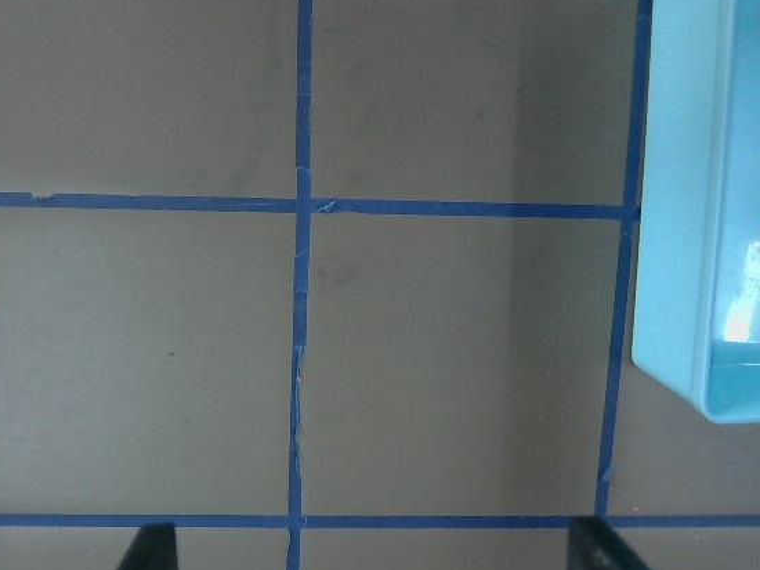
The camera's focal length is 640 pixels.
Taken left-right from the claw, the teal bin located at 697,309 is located 22 centimeters right.
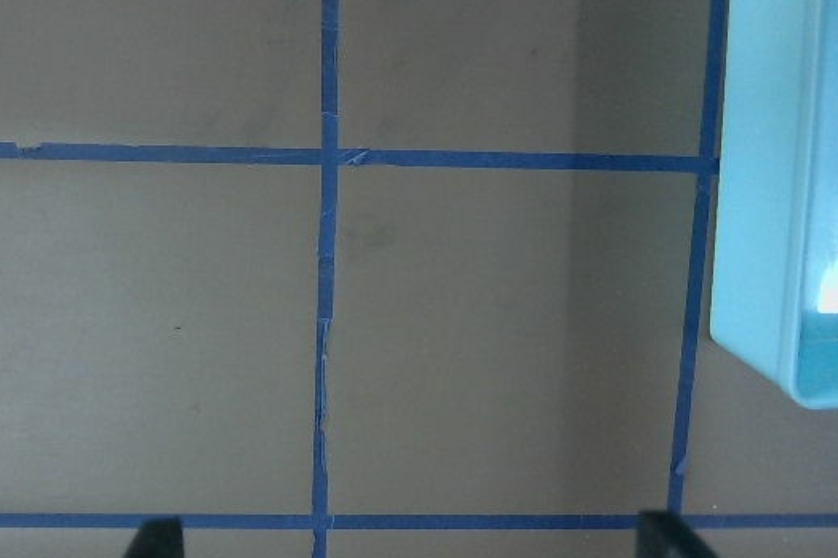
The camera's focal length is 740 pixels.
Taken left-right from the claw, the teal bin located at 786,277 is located 22 centimeters right.
